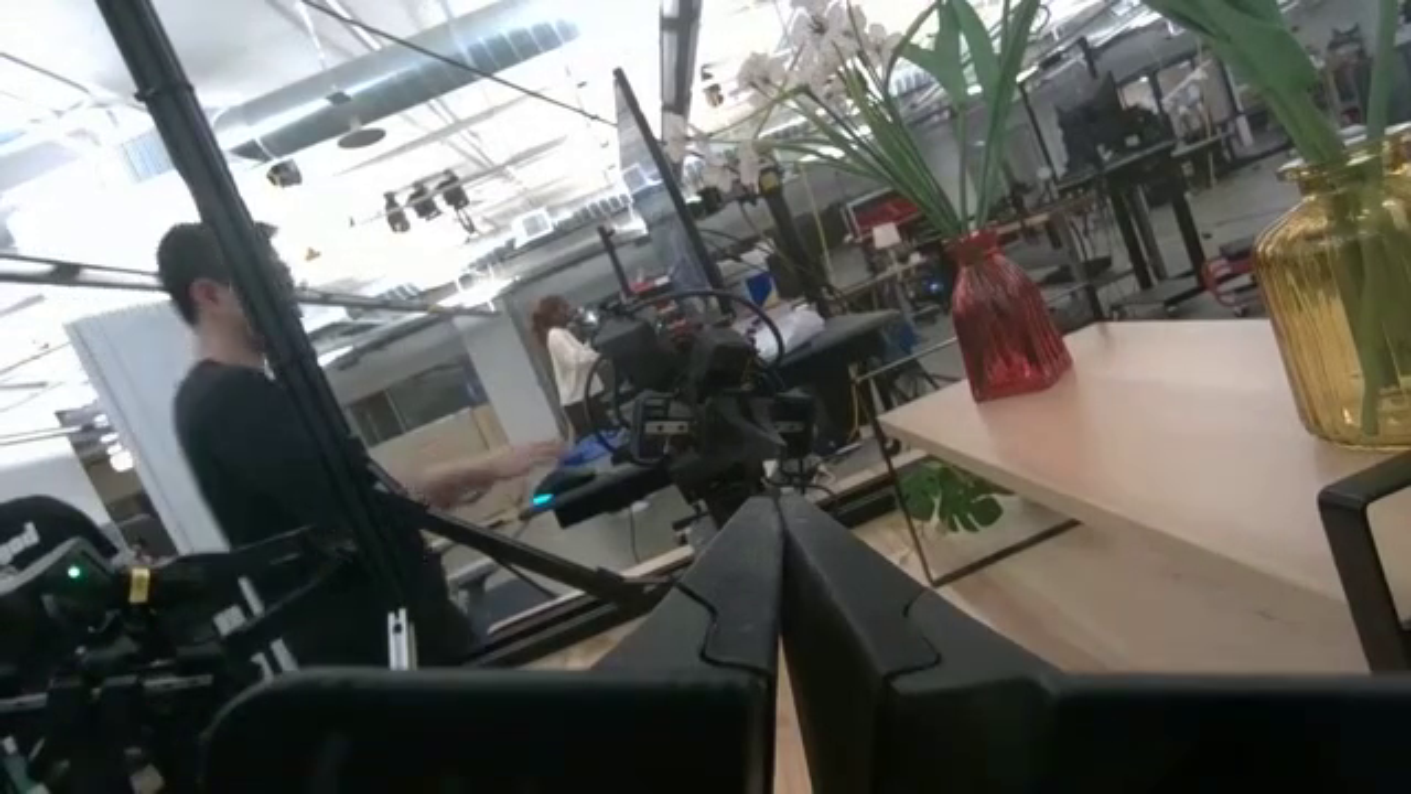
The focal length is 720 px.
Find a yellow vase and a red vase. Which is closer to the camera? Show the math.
Yellow vase: at (1334, 250), depth ~ 21.8 cm
Red vase: at (1010, 342), depth ~ 45.9 cm
Depths: 21.8 < 45.9
Closer: yellow vase
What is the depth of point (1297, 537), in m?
0.208
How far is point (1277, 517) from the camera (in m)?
0.220
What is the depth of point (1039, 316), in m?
0.455
